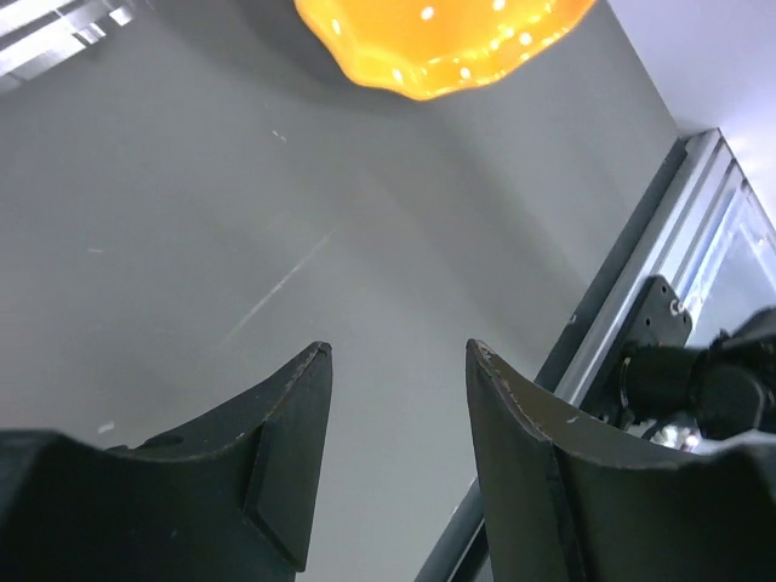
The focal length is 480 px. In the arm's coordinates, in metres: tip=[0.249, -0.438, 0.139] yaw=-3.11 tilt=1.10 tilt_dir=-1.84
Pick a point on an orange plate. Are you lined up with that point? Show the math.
Orange plate: pixel (443, 41)
Going straight down, the gripper lands at: (283, 356)
Offset right in the picture ≈ 0.068 m
Offset up in the picture ≈ 0.175 m
Picture right, in the arm's axes = (cos(yaw), sin(yaw)) = (cos(-3.11), sin(-3.11)) = (-1.000, -0.032)
Picture up, in the arm's axes = (-sin(yaw), cos(yaw)) = (0.032, -1.000)
Move = offset right × picture right + offset up × picture up = 0.068 × (-1.000, -0.032) + 0.175 × (0.032, -1.000) = (-0.062, -0.177) m
Target = tip + move = (0.249, -0.438) + (-0.062, -0.177) = (0.187, -0.615) m
Distance to move = √((-0.062)² + (-0.177)²) = 0.188 m
Lined up (within 0.02 m)? 0.188 ≥ 0.02, so no
